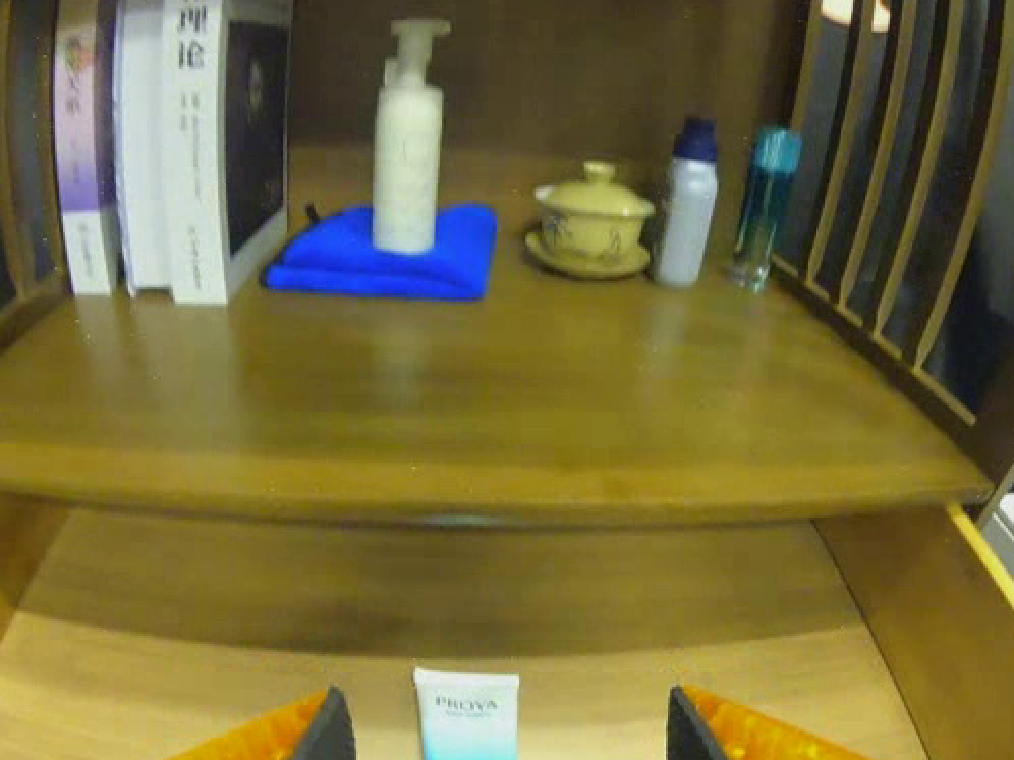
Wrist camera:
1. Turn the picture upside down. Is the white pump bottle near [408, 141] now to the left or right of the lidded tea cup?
right
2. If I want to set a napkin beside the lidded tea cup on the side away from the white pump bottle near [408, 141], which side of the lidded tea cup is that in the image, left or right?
right
